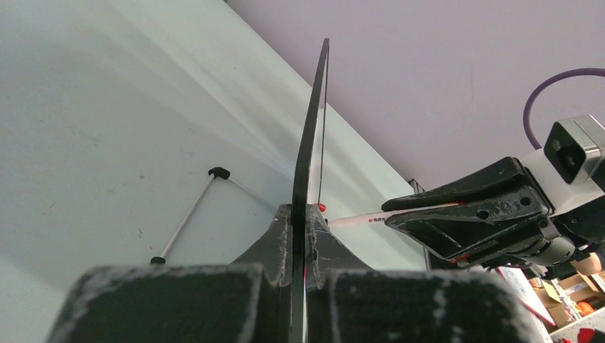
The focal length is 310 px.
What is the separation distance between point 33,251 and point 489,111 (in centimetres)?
88.5

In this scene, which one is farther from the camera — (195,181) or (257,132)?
(257,132)

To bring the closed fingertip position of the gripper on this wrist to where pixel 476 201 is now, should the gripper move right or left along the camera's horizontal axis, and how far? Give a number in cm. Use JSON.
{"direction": "right", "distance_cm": 16.2}

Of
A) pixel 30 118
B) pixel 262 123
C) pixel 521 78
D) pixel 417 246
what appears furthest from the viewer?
pixel 521 78

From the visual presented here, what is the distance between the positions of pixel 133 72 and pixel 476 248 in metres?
0.422

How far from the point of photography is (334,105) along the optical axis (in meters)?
0.845

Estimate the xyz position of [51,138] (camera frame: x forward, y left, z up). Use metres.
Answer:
(0.248, 0.207, 0.027)

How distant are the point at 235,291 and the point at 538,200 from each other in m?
0.287

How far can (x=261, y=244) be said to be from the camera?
0.295ft

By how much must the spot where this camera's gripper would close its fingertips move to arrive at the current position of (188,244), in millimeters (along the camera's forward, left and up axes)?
(126, 103, -46)

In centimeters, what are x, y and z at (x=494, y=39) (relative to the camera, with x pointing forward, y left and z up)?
(69.5, -43.5, 30.2)

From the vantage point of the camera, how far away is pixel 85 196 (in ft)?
0.784

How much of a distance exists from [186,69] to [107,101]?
0.158 metres

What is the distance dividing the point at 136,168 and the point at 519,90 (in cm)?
82.9

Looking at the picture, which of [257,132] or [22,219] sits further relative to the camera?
[257,132]

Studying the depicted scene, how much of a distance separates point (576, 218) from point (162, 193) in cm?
39.0

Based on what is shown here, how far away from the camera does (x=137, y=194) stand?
0.271 metres

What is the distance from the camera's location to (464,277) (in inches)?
1.34

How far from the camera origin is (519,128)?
77.2 centimetres

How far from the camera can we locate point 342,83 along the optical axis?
0.814m

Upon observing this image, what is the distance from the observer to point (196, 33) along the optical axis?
0.541 metres

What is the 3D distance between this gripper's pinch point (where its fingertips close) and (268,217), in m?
0.230

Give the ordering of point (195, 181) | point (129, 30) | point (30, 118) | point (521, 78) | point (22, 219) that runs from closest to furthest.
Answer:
point (22, 219)
point (30, 118)
point (195, 181)
point (129, 30)
point (521, 78)

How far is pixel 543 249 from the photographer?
303 mm

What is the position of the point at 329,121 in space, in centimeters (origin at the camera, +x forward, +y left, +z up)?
(73.6, -5.8, 12.0)

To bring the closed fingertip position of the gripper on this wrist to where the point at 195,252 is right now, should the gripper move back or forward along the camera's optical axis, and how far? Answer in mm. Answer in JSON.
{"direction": "forward", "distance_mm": 126}

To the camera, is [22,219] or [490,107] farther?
[490,107]
